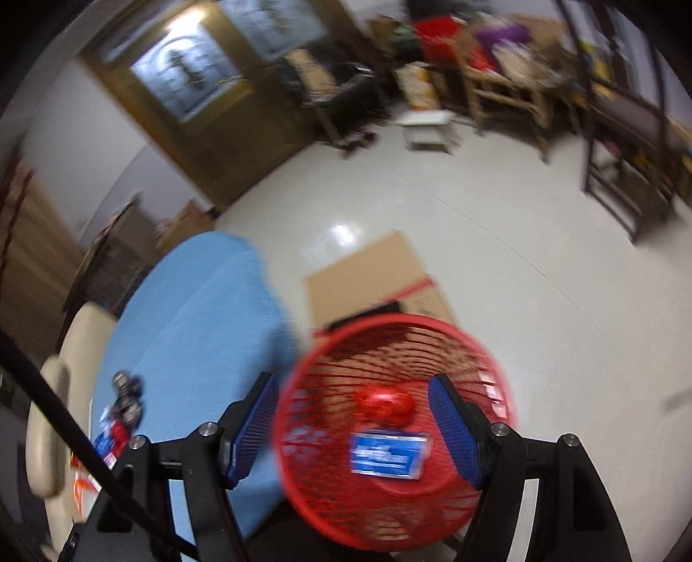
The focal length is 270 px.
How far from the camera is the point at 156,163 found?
1.68 m

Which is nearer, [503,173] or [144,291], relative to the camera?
[144,291]

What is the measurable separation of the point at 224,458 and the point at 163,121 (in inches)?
106.94

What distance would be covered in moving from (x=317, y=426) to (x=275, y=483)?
9.0cm

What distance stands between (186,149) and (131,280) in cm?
126.4

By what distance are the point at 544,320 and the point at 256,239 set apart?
5.573 feet

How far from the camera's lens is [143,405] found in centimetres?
34.0

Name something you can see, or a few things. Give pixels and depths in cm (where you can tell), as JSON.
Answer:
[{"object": "blue box", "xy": [386, 452], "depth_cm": 28.9}, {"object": "red mesh basket", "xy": [302, 432]}, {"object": "red crumpled bag", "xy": [383, 402], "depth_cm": 31.5}]

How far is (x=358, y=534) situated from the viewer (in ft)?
0.61

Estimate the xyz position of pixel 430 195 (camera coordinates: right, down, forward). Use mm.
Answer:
(385, -527, 1157)

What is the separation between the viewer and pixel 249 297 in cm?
33.9

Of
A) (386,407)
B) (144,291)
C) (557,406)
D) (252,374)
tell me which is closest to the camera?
(252,374)

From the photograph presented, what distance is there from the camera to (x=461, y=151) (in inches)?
48.27

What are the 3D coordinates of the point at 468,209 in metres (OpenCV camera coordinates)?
(0.512, -0.415, 1.014)

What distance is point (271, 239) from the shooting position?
160.1 cm

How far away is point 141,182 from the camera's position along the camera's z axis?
5.585 ft

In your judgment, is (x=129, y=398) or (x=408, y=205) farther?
(x=408, y=205)

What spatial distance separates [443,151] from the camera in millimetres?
1292
